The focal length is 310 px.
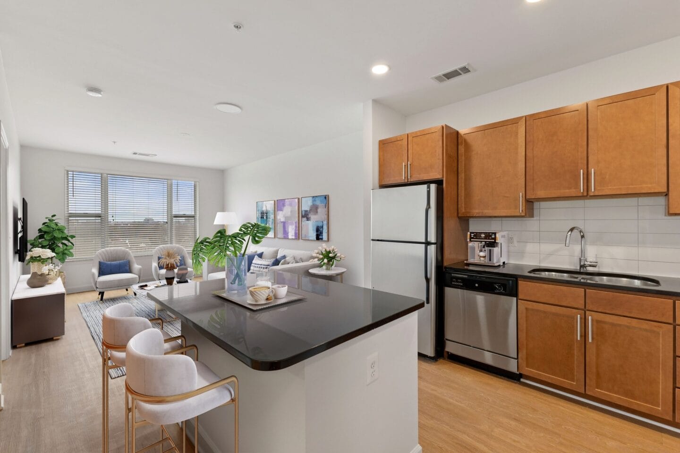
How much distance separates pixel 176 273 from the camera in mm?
4828

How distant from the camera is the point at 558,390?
7.92ft

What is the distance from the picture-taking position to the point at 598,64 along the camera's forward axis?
2613 millimetres

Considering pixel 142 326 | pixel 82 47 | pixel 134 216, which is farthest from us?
pixel 134 216

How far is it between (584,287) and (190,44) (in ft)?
11.2

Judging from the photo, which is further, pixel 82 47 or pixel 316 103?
pixel 316 103

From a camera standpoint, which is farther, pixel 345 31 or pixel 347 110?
pixel 347 110

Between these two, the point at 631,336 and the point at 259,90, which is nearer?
the point at 631,336

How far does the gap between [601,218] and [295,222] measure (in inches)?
174

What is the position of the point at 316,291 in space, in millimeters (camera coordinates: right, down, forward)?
(-151, 422, 2021)

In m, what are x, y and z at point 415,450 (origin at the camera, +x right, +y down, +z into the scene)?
(0.42, 1.24, 1.73)

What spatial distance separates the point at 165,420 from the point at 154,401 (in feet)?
0.46

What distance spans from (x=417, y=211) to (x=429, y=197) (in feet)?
0.58

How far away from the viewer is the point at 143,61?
2.61 meters

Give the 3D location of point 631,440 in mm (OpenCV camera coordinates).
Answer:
(1781, 1311, 1912)

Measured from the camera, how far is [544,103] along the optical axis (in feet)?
9.47

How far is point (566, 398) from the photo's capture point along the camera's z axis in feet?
7.73

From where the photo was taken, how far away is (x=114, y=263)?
5.48 m

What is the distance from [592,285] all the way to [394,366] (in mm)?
1653

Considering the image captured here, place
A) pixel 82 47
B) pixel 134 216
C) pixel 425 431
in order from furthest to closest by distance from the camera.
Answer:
pixel 134 216 → pixel 82 47 → pixel 425 431

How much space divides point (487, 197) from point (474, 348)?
1.38m

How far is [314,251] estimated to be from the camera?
5094 millimetres

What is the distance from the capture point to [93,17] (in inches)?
80.7
